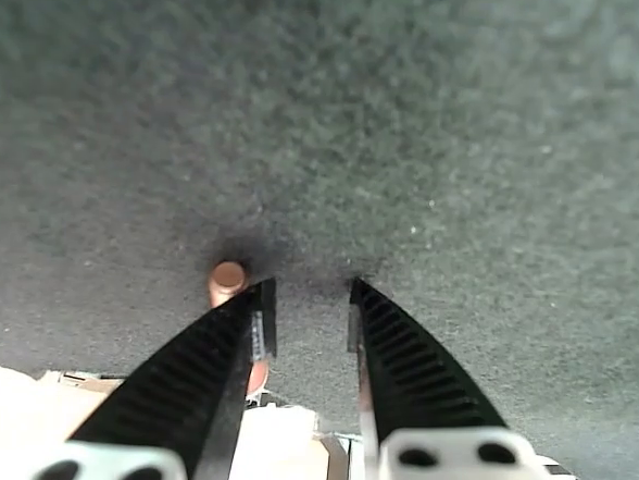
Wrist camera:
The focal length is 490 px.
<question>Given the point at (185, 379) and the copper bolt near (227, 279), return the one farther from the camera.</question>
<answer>My answer is the copper bolt near (227, 279).</answer>
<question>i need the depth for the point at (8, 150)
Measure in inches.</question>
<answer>Estimated at 4.1 inches.</answer>
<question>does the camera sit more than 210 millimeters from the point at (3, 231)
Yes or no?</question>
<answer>no</answer>
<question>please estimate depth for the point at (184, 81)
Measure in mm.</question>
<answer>Depth: 79 millimeters.</answer>
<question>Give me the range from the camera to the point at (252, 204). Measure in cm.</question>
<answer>It's 10.6 centimeters away.</answer>
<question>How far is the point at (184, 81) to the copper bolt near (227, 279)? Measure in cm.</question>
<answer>I get 6.0 centimeters.</answer>
